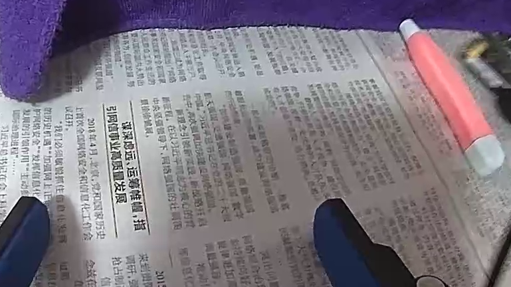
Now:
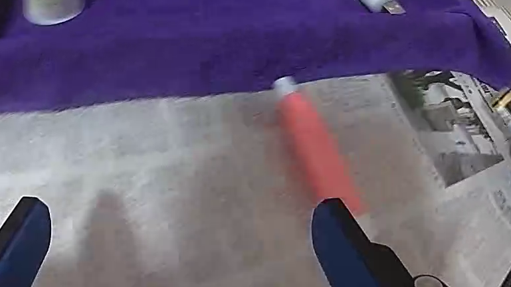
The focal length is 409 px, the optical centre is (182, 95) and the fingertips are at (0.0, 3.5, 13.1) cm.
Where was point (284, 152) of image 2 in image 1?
[419, 83]
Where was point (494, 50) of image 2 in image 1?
out of view
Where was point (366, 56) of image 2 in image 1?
[465, 14]
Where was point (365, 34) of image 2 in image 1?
out of view
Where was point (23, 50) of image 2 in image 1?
out of view
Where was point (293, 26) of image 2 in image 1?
out of view
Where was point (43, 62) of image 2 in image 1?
out of view
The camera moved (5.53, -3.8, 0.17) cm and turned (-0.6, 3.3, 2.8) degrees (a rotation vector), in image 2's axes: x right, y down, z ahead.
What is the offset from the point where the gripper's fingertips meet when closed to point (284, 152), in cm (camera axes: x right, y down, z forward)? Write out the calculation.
Match in image 1: (419, 83)
Lens distortion: too large to triangulate
Estimated depth: about 17.6 cm
Right of the camera = (x - centre x) * depth / focal length = (284 - 182) * 17.6 / 409 = 4.4 cm
Down from the camera = (y - centre y) * depth / focal length = (152 - 95) * 17.6 / 409 = 2.5 cm
From the fingertips = (right, down, depth) - fingertips = (4.4, 2.5, 17.6) - (0.0, 3.5, 13.1) = (4.4, -1.0, 4.5) cm
Would closing now pinch that exact spot? no
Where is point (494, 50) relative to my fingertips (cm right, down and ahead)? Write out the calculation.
Match in image 1: out of view, so can't triangulate
Estimated depth: about 20.5 cm
Right of the camera: about 20.0 cm
Down from the camera: about -2.9 cm
From the fingertips = (right, down, depth) - fingertips = (20.0, -2.9, 20.5) - (0.0, 3.5, 13.1) = (20.0, -6.4, 7.4) cm
Would closing now pinch that exact spot? no
